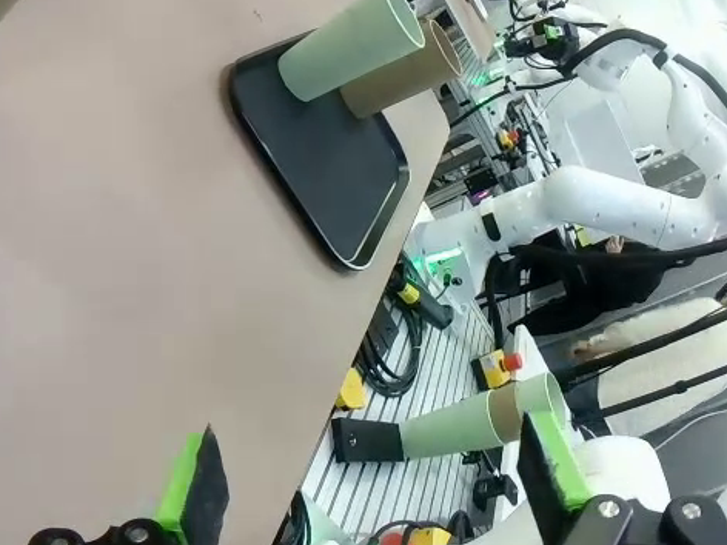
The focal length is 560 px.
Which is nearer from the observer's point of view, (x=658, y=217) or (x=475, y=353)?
(x=658, y=217)

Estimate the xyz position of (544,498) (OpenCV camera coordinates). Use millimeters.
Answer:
(41, 53, 117)

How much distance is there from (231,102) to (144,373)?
0.960 feet

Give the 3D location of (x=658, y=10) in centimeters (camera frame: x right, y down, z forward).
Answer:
(275.7, -243.0, 428.8)

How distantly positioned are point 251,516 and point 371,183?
1.563ft

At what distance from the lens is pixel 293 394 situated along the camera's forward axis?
1.490 ft

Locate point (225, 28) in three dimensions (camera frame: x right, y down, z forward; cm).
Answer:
(-15.2, -26.4, 55.4)

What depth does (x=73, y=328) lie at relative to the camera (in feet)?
0.993

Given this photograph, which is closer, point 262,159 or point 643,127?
point 262,159

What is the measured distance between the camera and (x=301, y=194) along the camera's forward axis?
21.46 inches

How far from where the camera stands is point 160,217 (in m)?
0.397

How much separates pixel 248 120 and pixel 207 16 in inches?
5.42

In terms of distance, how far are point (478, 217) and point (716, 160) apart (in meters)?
0.497

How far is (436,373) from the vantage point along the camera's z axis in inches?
40.32

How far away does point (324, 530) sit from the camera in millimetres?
605

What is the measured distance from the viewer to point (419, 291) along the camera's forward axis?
99.3 centimetres

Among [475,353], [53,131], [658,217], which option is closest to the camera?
[53,131]

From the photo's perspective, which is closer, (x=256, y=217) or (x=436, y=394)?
(x=256, y=217)

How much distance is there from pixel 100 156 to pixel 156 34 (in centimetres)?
16.0

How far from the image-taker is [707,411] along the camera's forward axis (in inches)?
111.00

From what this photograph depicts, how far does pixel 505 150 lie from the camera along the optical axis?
2.448 m

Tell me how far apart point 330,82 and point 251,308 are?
0.298 meters

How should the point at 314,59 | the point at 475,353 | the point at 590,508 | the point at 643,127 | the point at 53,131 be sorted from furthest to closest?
the point at 643,127, the point at 475,353, the point at 314,59, the point at 53,131, the point at 590,508
